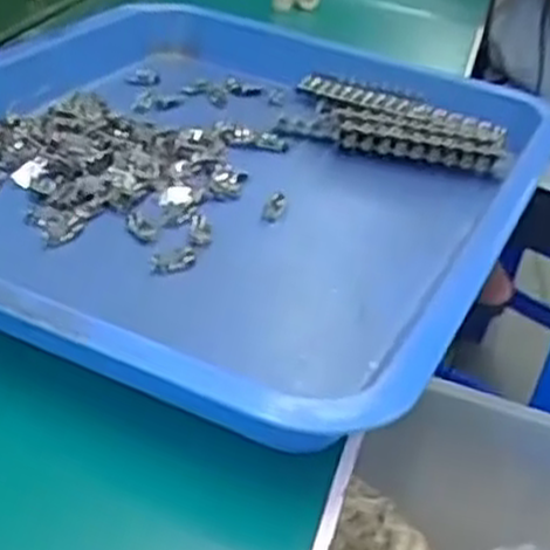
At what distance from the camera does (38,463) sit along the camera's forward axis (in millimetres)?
368

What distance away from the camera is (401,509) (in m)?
1.062

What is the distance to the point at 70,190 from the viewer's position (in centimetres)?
50.7

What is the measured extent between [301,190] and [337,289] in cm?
10.8

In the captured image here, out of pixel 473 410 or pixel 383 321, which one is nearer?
pixel 383 321

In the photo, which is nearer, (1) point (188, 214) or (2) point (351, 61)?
(1) point (188, 214)

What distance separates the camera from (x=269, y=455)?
371 mm

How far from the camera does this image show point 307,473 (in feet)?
1.206

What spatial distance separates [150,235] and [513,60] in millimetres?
945

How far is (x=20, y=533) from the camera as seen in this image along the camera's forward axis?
0.362 m

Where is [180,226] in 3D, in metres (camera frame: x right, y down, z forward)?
(-0.050, -0.026, 0.495)

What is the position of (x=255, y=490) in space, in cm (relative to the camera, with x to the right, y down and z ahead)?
(-0.8, 8.7, 37.0)

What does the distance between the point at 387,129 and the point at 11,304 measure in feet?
1.056

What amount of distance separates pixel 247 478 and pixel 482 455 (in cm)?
69.1

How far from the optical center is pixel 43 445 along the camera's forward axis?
369mm

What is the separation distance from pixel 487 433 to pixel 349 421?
27.71 inches

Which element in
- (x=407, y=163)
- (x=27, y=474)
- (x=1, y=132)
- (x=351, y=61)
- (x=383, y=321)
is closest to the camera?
(x=27, y=474)

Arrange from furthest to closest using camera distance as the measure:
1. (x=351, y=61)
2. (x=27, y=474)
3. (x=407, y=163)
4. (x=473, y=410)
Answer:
1. (x=473, y=410)
2. (x=351, y=61)
3. (x=407, y=163)
4. (x=27, y=474)

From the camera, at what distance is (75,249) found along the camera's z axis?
470 millimetres

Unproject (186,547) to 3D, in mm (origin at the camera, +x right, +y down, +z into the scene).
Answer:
(-35, 110, 369)

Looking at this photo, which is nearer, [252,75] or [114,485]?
[114,485]

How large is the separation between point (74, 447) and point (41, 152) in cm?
23.1

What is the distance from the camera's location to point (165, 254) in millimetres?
469
